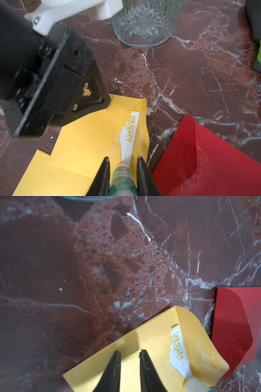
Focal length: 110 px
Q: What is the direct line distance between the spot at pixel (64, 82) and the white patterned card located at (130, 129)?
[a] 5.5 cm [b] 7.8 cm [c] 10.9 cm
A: c
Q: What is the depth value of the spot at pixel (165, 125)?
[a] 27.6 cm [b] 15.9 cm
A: b
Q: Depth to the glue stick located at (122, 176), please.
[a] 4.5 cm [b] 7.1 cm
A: b
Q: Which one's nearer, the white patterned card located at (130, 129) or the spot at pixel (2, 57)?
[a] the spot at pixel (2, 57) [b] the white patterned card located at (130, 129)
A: a
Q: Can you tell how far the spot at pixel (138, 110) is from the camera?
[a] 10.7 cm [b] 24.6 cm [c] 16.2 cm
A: c
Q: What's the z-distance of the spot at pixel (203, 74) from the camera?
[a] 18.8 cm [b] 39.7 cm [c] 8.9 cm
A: a
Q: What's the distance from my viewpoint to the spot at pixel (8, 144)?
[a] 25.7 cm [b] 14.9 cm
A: b
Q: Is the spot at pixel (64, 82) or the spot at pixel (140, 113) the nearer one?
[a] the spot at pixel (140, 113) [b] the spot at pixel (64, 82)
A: b
